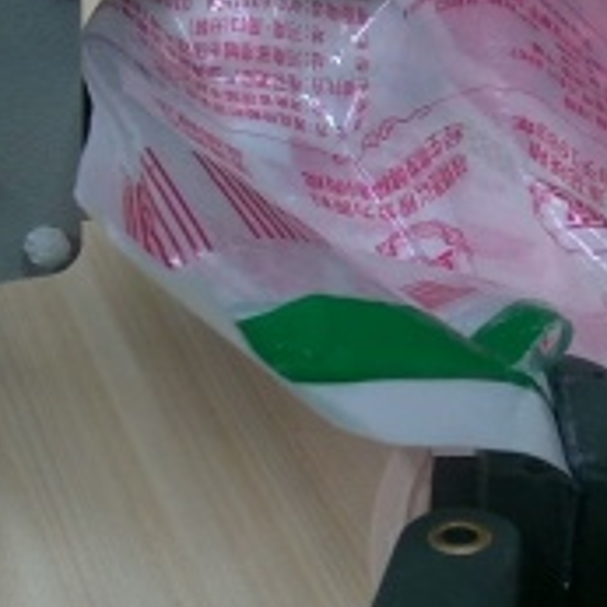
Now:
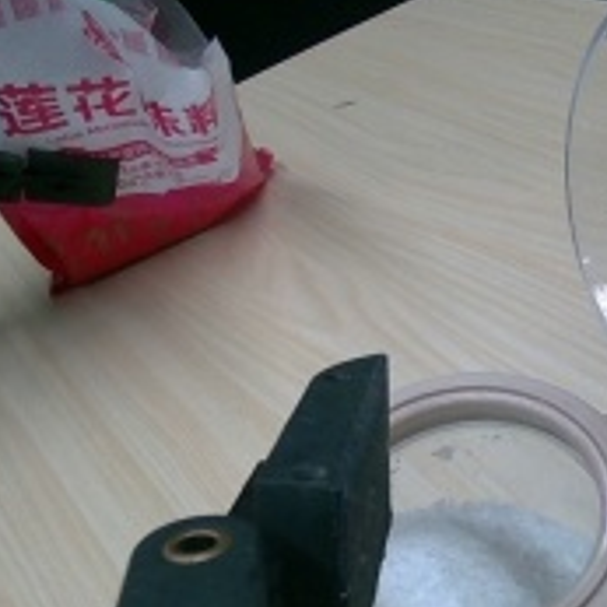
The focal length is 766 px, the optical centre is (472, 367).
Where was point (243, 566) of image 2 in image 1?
on the gripper
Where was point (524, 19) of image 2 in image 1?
out of view
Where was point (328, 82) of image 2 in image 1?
out of view
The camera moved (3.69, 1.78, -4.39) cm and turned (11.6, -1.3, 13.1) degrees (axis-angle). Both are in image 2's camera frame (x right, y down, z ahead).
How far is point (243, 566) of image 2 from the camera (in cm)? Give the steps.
Same point in image 1: it moves with the camera, so can't triangulate
Depth ~ 6.5 cm
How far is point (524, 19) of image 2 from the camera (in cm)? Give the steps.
Same point in image 1: out of view, so can't triangulate
Depth ~ 57.9 cm
